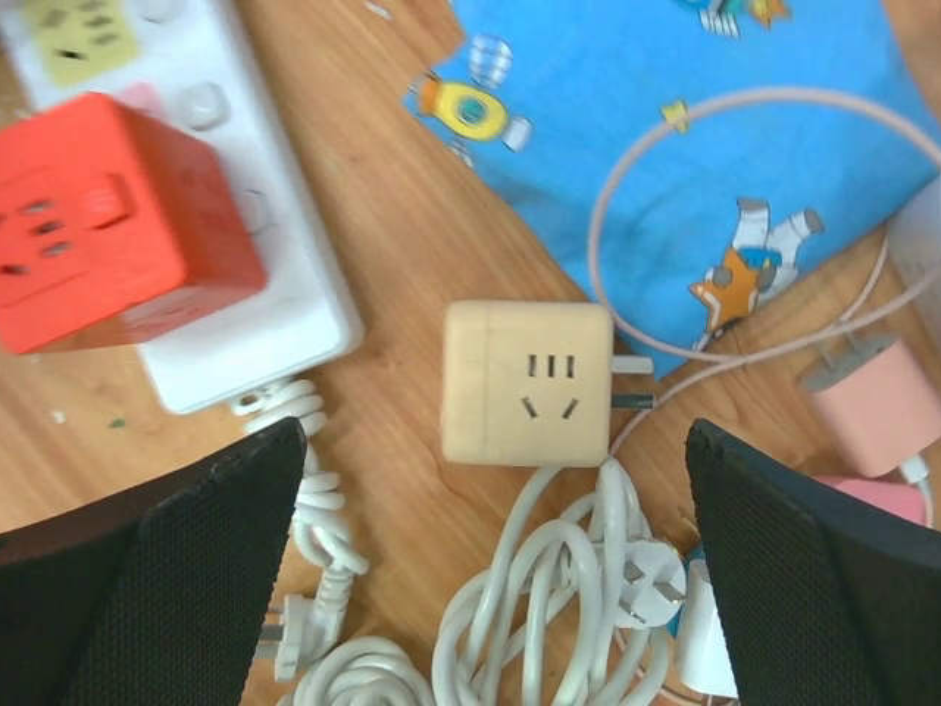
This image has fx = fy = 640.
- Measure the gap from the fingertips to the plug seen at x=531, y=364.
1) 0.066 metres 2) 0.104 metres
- 1)
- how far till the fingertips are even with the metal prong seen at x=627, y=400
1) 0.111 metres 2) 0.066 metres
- 2)
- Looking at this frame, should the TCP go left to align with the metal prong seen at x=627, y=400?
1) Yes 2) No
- 2)
